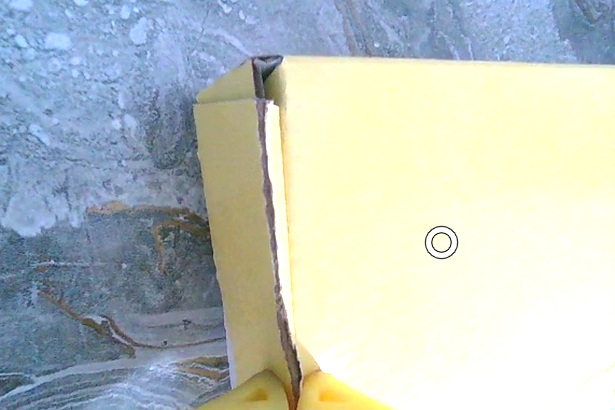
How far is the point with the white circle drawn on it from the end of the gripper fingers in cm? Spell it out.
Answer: five centimetres
